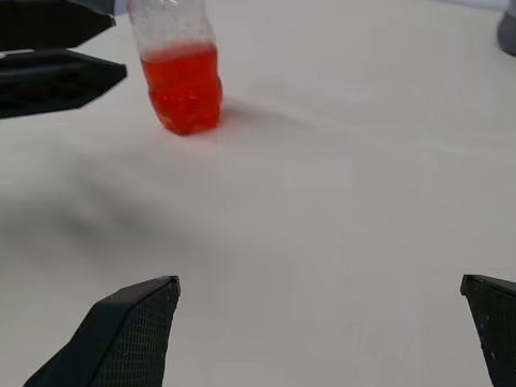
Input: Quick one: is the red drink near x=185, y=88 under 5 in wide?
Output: Yes.
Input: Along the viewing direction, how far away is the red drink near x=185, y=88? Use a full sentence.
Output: The red drink near x=185, y=88 has a depth from the camera of 13.7 in.
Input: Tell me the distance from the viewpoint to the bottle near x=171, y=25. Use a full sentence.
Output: From the lens, the bottle near x=171, y=25 is about 12.5 in away.
